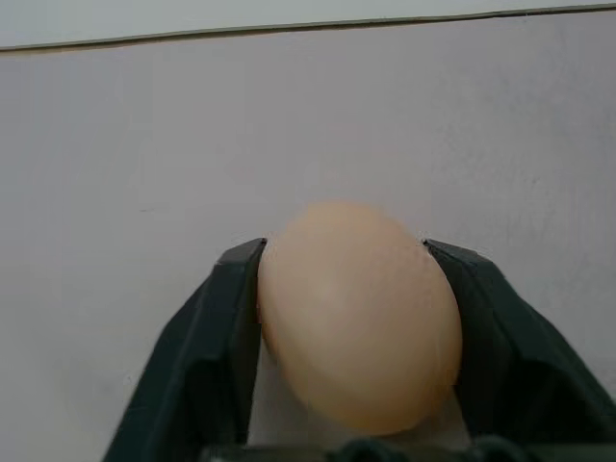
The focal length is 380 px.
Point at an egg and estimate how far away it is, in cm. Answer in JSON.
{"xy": [362, 332], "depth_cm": 6.5}
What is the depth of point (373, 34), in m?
0.16
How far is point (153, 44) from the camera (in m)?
0.18
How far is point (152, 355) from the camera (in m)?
0.06
